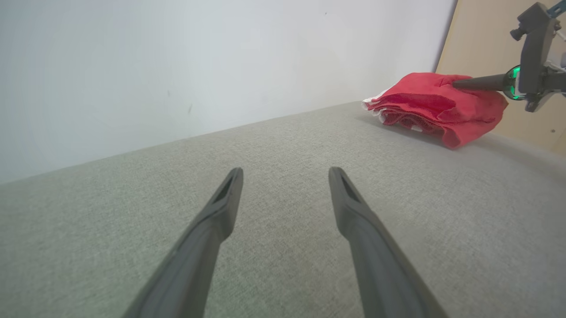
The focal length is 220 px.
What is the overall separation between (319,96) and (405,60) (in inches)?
20.43

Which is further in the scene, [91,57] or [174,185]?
[91,57]

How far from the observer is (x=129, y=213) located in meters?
0.147

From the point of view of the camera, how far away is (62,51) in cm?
28.9

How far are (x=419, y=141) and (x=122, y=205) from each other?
0.359 meters

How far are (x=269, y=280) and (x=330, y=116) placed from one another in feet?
1.113

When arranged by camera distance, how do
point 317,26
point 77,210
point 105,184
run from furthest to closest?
point 317,26
point 105,184
point 77,210

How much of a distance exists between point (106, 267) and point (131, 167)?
0.120m

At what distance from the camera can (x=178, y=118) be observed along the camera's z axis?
431 millimetres

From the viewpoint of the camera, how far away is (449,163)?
25.9cm

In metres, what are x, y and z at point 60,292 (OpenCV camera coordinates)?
(-0.110, 0.062, 0.098)

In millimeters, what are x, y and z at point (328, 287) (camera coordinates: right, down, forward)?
(25, 65, 116)

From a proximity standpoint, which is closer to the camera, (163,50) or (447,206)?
(447,206)

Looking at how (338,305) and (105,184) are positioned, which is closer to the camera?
(338,305)

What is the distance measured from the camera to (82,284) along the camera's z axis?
0.338 feet

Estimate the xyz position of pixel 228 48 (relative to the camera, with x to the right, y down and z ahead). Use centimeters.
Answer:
(-11.3, -24.8, 44.0)

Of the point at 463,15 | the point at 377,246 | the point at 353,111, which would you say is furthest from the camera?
the point at 463,15

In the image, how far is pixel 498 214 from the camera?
0.186m

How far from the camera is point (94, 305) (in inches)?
3.76

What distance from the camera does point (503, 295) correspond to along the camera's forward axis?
0.122m

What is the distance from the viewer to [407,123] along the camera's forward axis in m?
0.362

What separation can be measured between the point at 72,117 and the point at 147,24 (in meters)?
0.193

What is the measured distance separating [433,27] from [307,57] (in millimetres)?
716
